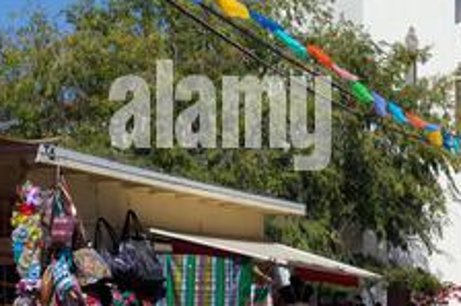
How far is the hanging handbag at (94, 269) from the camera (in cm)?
871.9
